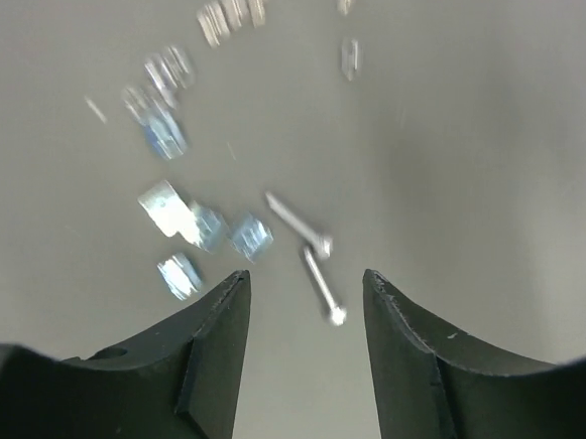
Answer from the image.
Judging by eye, point (x=41, y=159) is 9 inches from the camera.
The depth of point (x=82, y=45) is 9 inches.
In the real scene, point (x=96, y=270) and point (x=187, y=69) are separated by 5 inches, point to point.
